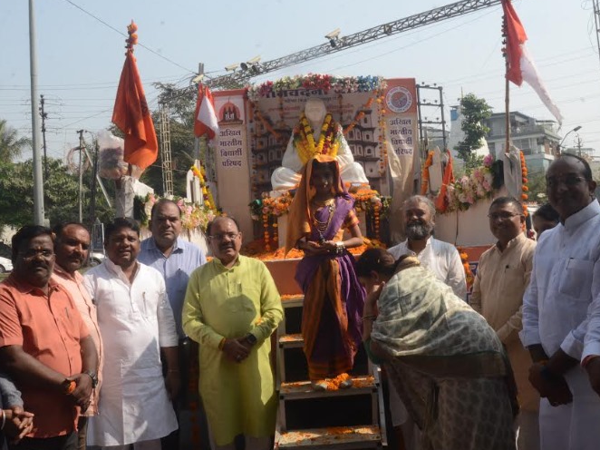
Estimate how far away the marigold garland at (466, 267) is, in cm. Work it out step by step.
Opposite edges: (460, 247), (471, 288)
Real size: about 38.8 cm
Apparent size = sqrt((471 - 460)^2 + (288 - 247)^2) = 42 px
Focal length: about 700 px
Distance = focal length * real size / apparent size = 700 * 38.8 / 42 = 646.7 cm
